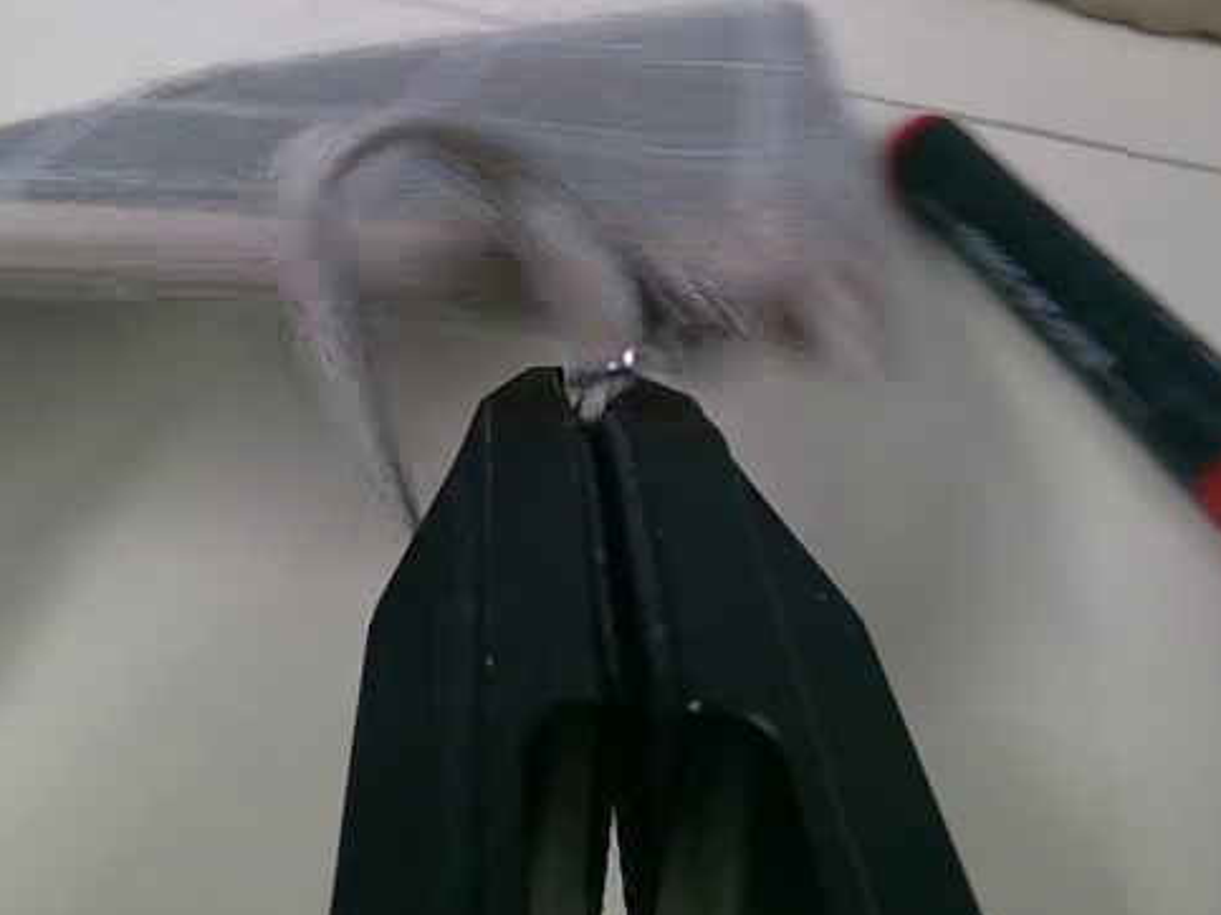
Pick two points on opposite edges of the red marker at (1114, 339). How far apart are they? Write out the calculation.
Real size ≈ 1.9 cm
Edge pixels: (1077, 377), (1156, 299)
Apparent size = √((1156 − 1077)² + (377 − 299)²) = 111 px
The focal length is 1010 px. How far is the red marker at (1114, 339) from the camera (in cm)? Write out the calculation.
Distance = focal length × real size ÷ apparent size = 1010 × 1.9 ÷ 111 = 17.3 cm
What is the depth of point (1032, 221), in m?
0.187
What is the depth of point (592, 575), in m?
0.068
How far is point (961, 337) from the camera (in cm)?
18.5
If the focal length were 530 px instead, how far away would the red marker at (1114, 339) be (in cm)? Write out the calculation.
Distance = focal length × real size ÷ apparent size = 530 × 1.9 ÷ 111 = 9.1 cm
